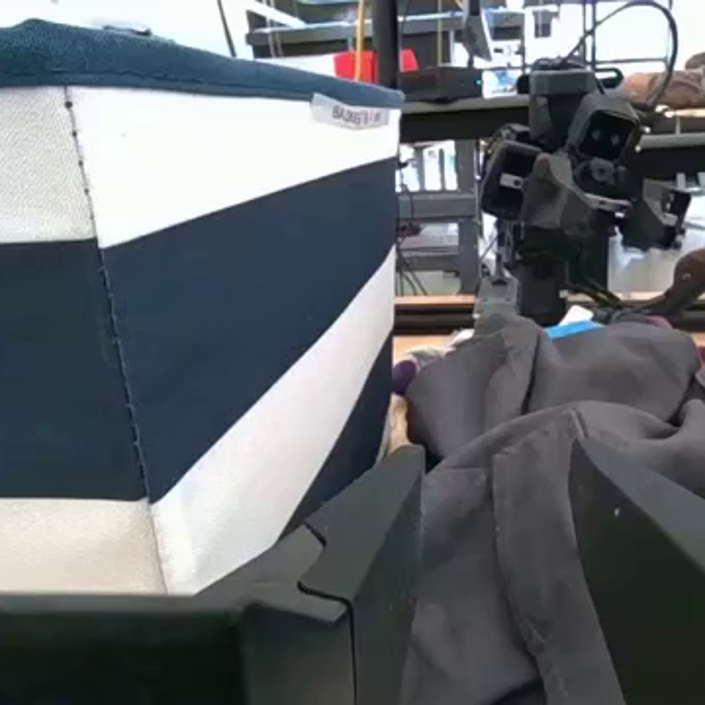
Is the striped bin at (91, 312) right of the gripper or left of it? Left.
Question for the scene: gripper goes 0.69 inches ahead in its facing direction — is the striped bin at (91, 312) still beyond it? Yes.
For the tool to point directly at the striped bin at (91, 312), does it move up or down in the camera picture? Up.
